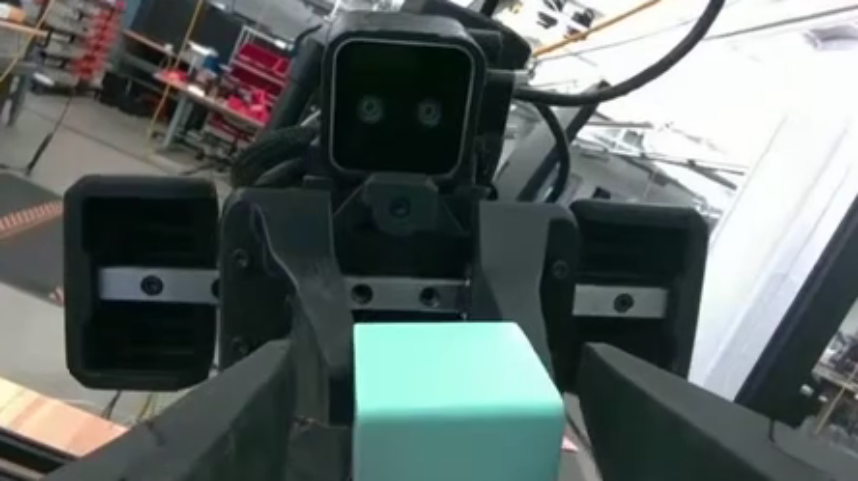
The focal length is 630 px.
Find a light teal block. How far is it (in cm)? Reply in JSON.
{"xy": [458, 429], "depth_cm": 8.5}
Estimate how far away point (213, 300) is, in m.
0.18
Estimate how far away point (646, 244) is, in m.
0.19
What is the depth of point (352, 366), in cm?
10.9
